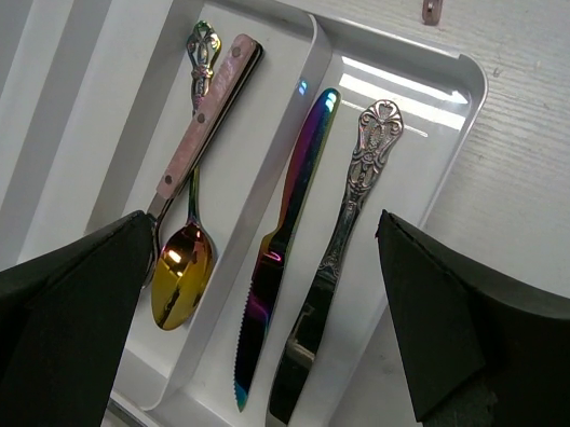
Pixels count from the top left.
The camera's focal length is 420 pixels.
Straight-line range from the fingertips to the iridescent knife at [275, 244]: 12.6 cm.
